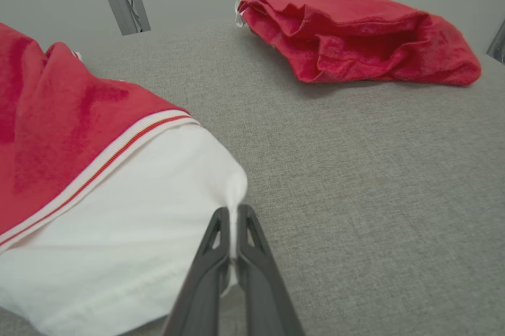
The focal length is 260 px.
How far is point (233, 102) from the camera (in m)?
0.193
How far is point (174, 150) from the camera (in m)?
0.144
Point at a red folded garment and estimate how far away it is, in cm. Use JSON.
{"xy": [357, 37], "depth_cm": 18.2}
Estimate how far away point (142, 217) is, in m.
0.126
